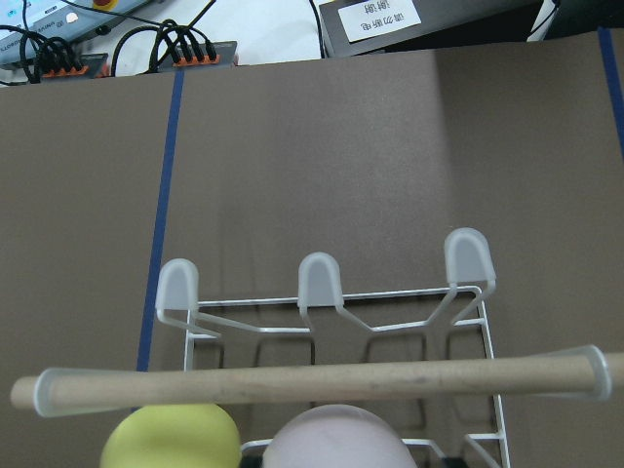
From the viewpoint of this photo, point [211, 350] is 36 cm away.
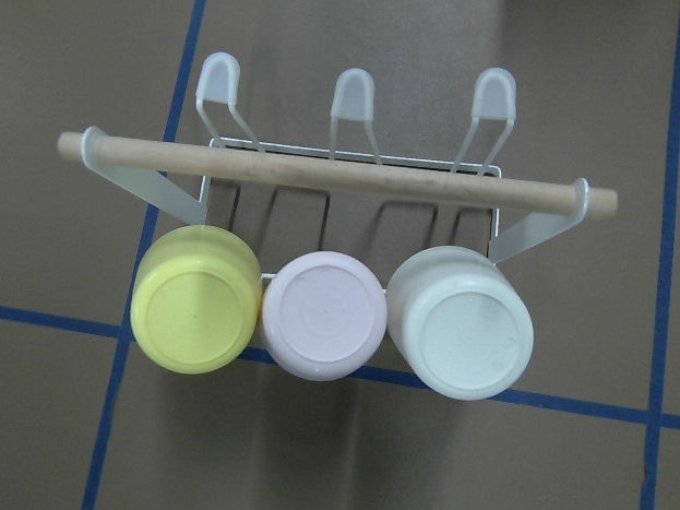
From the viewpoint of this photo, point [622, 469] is 36 cm away.
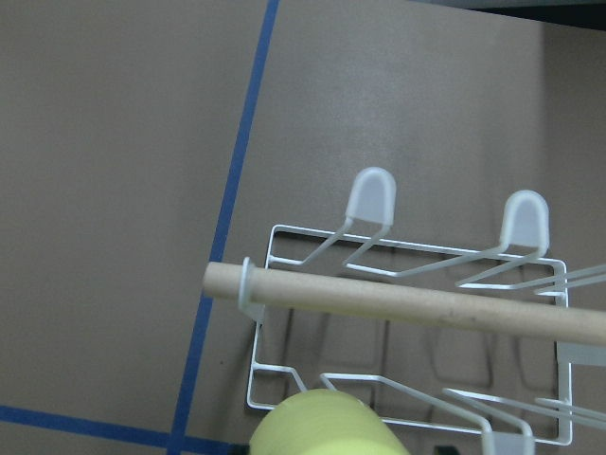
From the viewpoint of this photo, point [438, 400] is 32 cm away.
